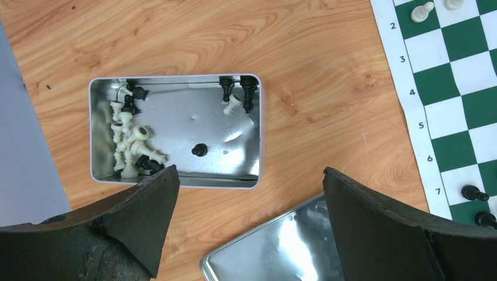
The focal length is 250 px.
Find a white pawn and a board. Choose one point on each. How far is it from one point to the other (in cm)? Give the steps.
White pawn: at (235, 102), depth: about 28.6 cm
Board: at (441, 50), depth: about 26.3 cm
Offset in the image plane: about 22.3 cm
Depth offset = 28.6 - 26.3 = 2.3 cm
Distance = sqrt(offset in the image plane^2 + depth offset^2) = sqrt(22.3^2 + 2.3^2) = 22.4 cm
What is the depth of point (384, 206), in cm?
9.0
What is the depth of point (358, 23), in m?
0.275
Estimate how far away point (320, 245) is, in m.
0.293
